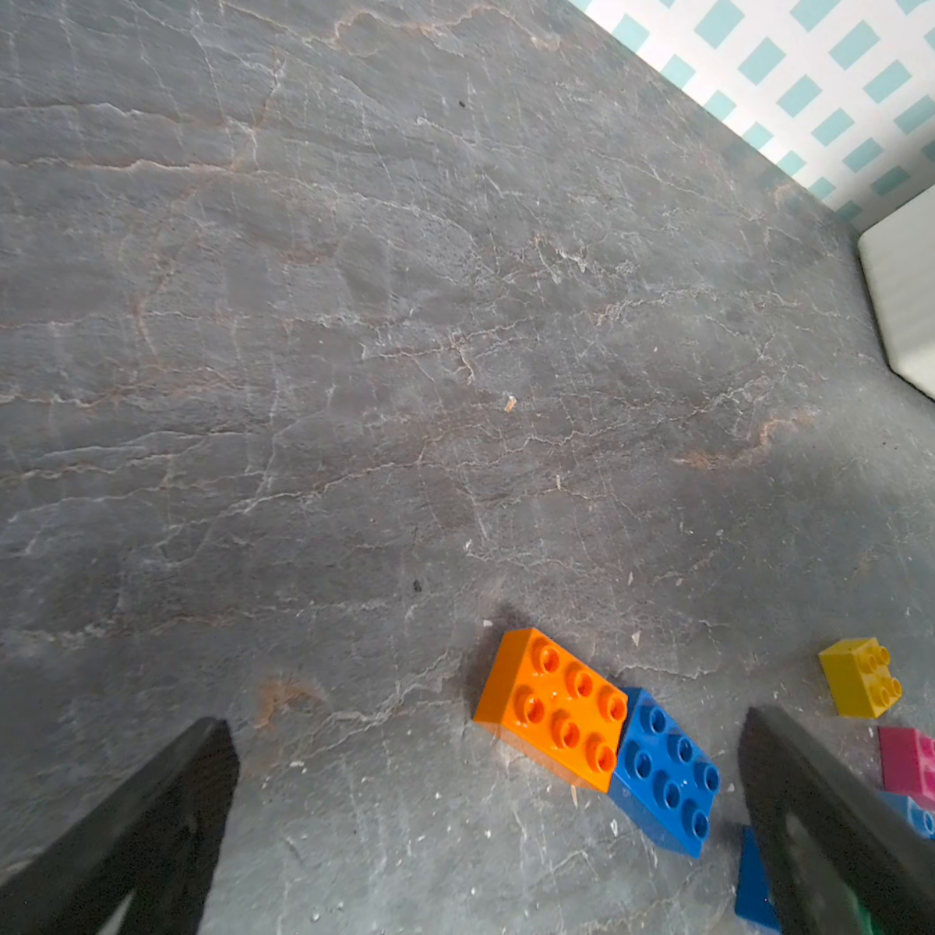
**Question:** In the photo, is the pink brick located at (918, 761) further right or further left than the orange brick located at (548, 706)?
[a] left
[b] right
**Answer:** b

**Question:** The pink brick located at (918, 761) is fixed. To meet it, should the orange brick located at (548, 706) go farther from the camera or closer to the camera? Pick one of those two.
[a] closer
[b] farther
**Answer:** b

